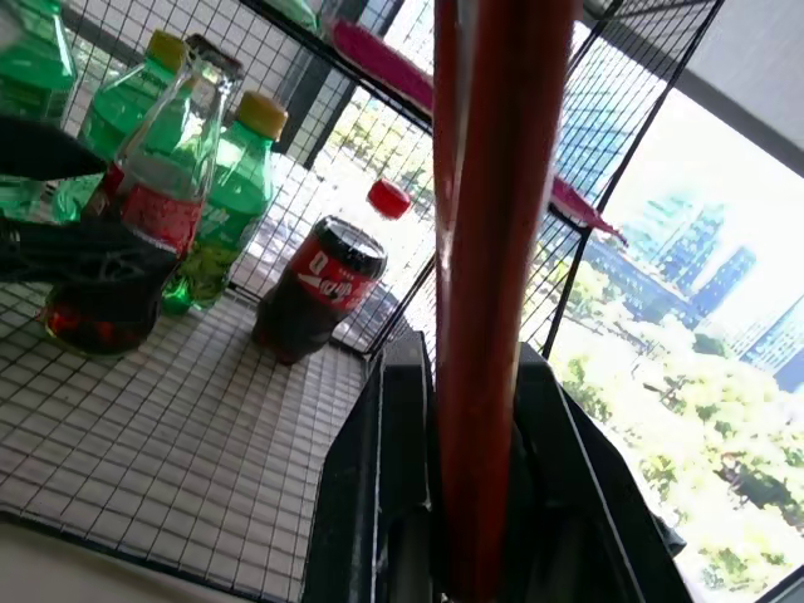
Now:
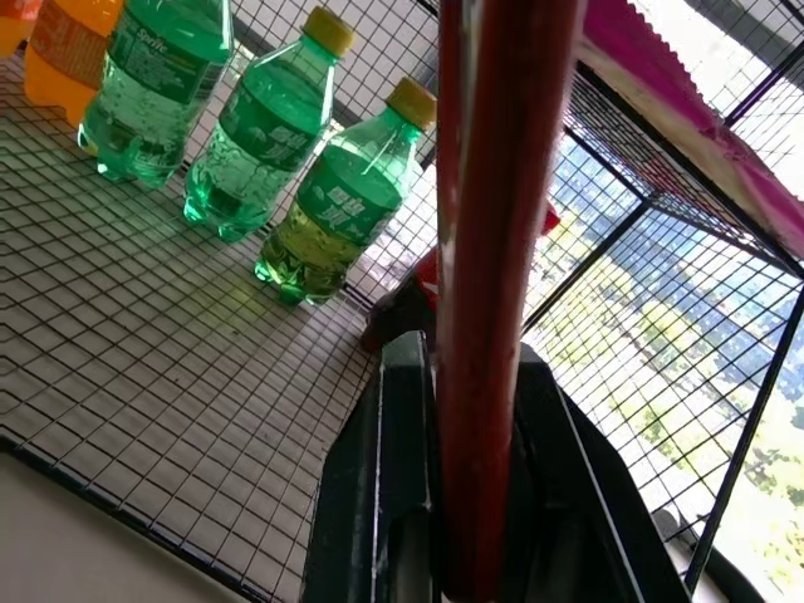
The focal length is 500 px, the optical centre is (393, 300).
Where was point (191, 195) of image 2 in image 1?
[61, 220]
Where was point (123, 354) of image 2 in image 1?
[3, 383]
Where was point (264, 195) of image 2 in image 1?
hidden
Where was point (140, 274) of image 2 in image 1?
[12, 304]
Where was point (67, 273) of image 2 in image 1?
out of view
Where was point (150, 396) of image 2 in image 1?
[35, 417]
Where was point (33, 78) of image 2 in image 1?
out of view
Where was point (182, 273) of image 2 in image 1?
hidden
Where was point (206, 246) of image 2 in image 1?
hidden
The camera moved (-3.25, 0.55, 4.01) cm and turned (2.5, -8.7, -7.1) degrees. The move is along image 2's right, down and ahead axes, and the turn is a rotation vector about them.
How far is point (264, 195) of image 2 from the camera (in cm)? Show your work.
Same point in image 1: hidden, so can't triangulate
Depth ≈ 32.1 cm
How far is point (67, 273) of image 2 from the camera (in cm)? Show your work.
Same point in image 1: out of view, so can't triangulate
Depth ≈ 23.1 cm
